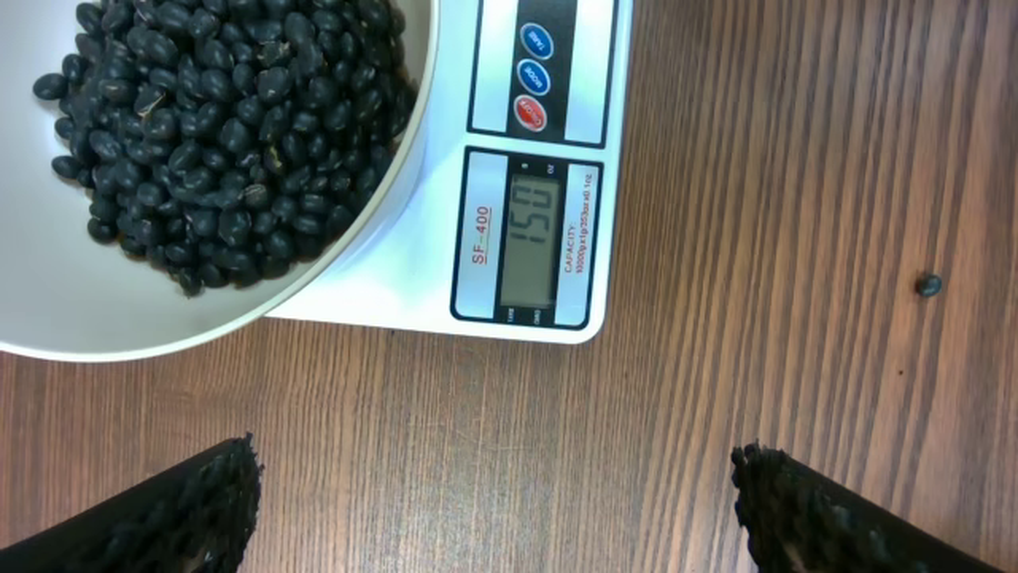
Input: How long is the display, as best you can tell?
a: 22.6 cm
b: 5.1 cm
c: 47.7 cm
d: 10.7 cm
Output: b
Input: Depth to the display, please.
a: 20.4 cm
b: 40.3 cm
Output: a
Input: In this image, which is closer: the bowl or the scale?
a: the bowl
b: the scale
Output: a
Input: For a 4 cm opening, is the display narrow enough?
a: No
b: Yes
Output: b
